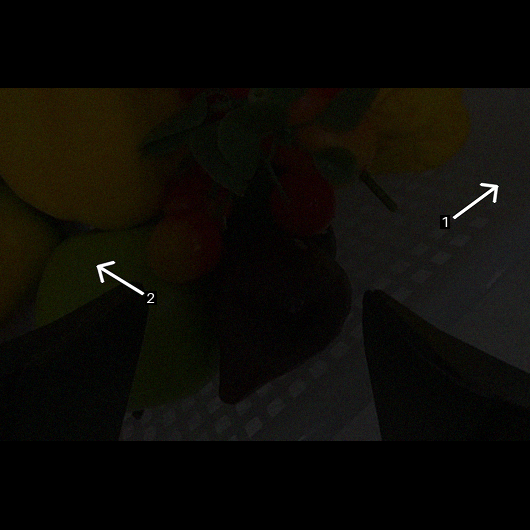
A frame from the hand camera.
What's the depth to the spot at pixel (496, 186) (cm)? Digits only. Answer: 19.8
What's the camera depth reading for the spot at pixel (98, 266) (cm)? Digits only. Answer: 17.6
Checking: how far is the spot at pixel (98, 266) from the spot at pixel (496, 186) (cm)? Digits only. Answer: 15.8
